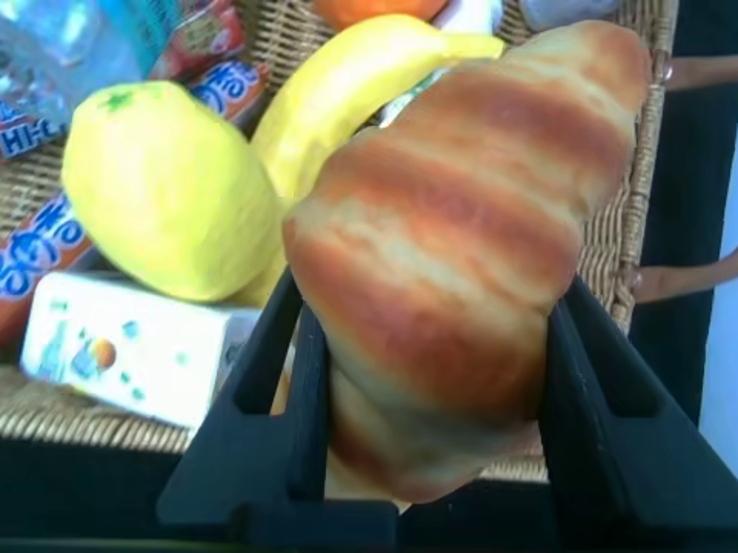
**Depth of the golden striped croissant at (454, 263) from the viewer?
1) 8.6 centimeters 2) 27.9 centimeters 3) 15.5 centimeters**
1

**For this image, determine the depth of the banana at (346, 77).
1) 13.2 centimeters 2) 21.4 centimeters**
2

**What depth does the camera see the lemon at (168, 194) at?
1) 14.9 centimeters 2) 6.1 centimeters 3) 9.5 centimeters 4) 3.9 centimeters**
1

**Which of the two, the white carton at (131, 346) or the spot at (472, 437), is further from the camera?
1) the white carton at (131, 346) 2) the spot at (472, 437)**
1

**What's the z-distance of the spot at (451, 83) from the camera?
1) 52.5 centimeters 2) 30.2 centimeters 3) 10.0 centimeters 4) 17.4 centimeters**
3

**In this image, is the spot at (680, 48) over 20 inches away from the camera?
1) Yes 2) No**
2

